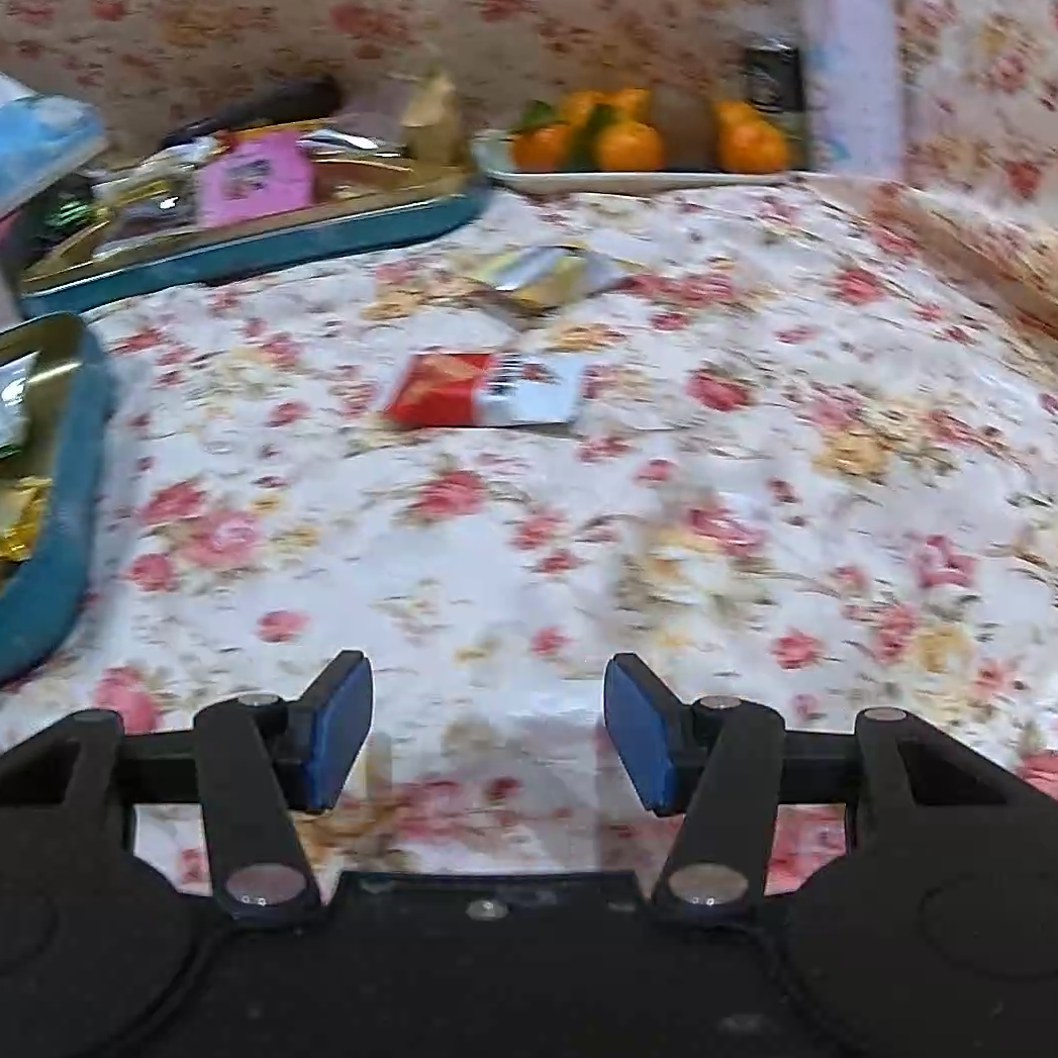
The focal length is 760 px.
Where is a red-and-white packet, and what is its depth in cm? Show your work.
Location: (448, 388)
Edge pixels: (394, 389), (583, 389)
Span in pixels = 583 - 394 = 189 px
Physical span ≈ 7.2 cm
Distance from the camera = focal length · physical span / span in pixels = 760 · 7.2 / 189 = 29.0 cm
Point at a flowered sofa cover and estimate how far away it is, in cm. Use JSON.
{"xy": [941, 444], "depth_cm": 24.2}
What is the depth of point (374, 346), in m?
0.330
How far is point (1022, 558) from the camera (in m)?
0.203
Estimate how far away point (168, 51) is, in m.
0.457
